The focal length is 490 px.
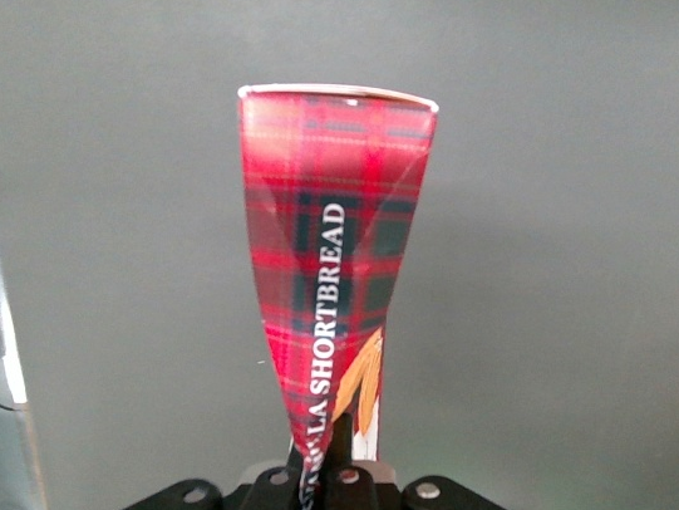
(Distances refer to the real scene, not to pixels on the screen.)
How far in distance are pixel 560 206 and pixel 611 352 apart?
210 mm

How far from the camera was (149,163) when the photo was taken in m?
0.548

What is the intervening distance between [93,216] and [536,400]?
59.4 centimetres

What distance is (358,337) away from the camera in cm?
11.1

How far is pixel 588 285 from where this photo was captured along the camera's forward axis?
1.883ft

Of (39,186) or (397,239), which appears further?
(39,186)

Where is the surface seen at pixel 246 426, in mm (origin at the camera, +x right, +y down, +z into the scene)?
(-125, 232, 650)

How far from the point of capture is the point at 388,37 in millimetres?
501

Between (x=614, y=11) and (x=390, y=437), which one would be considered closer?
(x=614, y=11)

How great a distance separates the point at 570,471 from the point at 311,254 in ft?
2.353

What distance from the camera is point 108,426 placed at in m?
0.657

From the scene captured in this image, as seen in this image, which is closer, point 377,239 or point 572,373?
point 377,239

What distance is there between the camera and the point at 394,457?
661 mm

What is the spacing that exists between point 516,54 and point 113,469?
28.92 inches

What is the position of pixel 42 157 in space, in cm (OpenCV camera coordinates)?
(-32.6, -10.6, 55.0)

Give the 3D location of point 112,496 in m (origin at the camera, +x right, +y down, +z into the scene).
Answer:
(-0.329, 0.350, 0.696)

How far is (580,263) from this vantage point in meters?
0.565

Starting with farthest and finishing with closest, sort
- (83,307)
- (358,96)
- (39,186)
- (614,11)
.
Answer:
(83,307) > (39,186) > (614,11) > (358,96)

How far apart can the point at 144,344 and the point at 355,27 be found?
44.7 centimetres

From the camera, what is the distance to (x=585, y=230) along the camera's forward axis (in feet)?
1.817

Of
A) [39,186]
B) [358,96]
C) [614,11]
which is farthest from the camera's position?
[39,186]

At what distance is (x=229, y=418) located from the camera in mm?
647

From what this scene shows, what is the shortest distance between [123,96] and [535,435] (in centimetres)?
65.4
